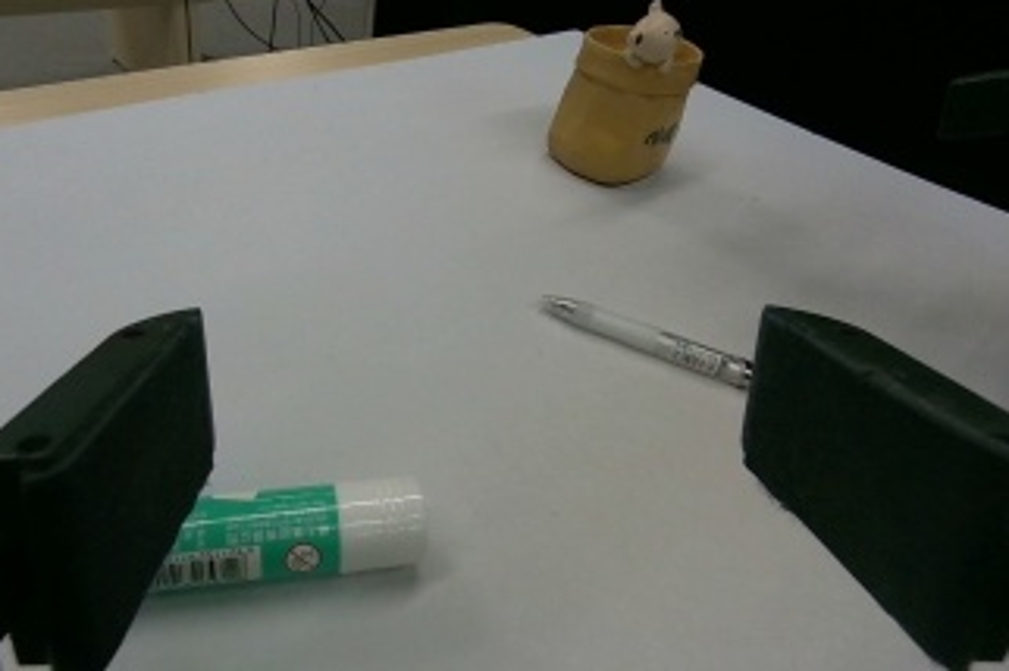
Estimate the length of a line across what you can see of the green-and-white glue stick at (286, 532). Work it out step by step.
Real span ≈ 2.4 cm
Endpoints: (282, 490), (291, 577)
Span in the image = √((291 − 282)² + (577 − 490)²) = 87 px
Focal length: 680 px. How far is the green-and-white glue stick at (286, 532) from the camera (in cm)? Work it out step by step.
Depth = focal length × real span / span in the image = 680 × 2.4 / 87 = 18.8 cm
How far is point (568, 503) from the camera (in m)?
0.235
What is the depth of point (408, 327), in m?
0.296
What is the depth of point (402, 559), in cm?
19.8
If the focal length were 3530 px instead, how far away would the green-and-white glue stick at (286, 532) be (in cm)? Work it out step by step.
Depth = focal length × real span / span in the image = 3530 × 2.4 / 87 = 97.4 cm
